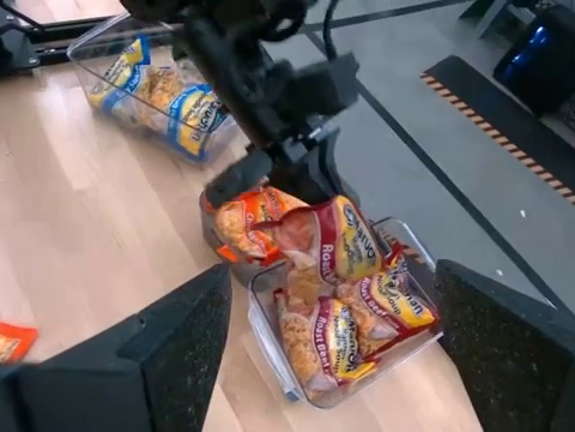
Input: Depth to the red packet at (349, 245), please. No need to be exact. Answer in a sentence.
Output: It's roughly 35 cm from the lens.
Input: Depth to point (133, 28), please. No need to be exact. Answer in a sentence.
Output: It's roughly 62 cm from the lens.
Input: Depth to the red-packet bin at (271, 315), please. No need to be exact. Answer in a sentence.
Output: It's roughly 46 cm from the lens.
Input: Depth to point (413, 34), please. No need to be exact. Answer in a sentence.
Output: It's roughly 261 cm from the lens.
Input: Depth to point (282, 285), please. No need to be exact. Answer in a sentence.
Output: It's roughly 47 cm from the lens.
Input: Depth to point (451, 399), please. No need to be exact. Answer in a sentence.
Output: It's roughly 52 cm from the lens.
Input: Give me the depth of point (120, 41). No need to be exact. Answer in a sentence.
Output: The camera is 61 cm from point (120, 41).
